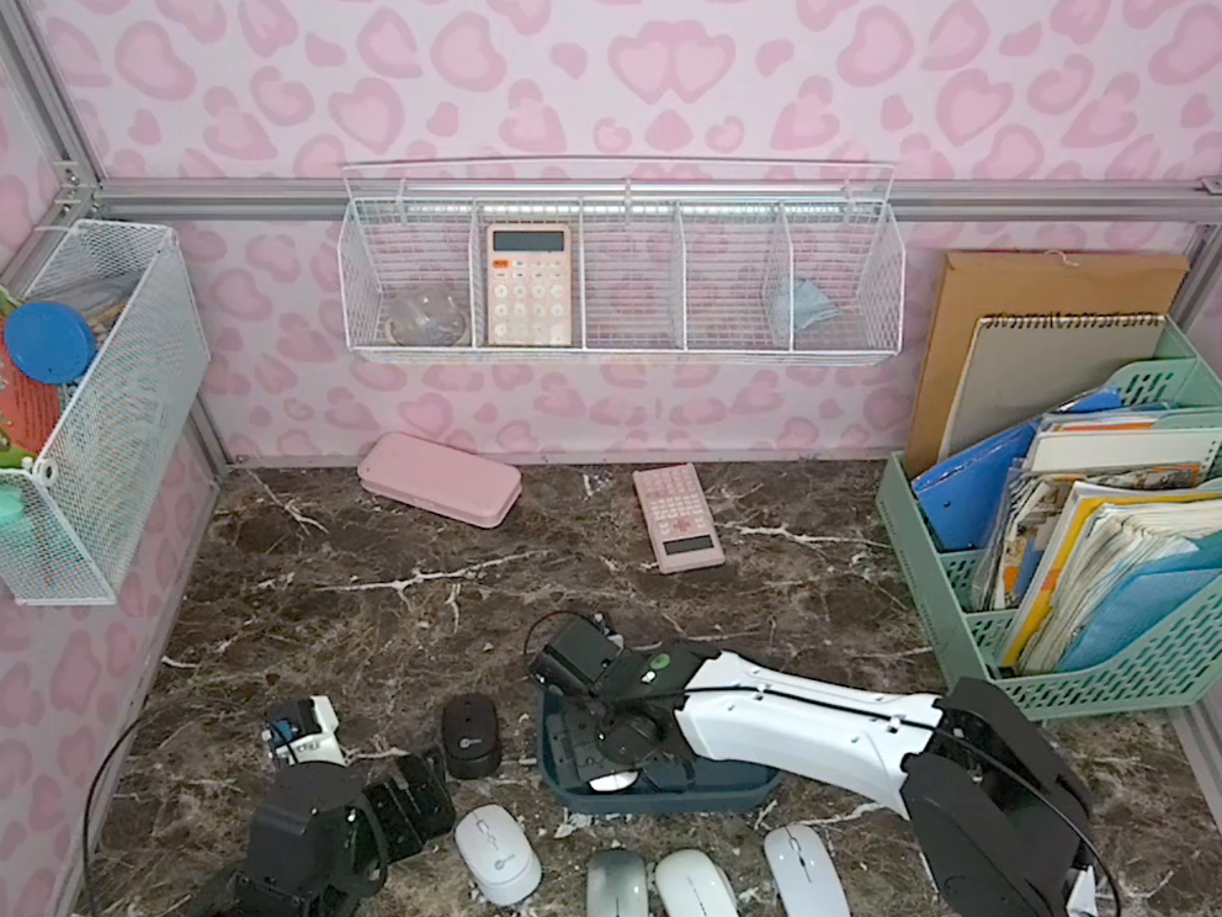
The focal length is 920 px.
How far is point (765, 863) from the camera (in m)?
0.877
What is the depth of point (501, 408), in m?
1.211
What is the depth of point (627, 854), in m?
0.895
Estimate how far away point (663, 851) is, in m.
0.893
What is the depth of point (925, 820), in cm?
50.6
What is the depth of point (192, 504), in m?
1.228
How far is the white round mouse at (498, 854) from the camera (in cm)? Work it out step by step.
True size ≈ 10.2 cm
Edges: (471, 808), (526, 901)
Apparent size = sqrt((526 - 471)^2 + (901 - 808)^2) = 108 px
Depth = focal length * true size / apparent size = 920 * 10.2 / 108 = 86.9 cm
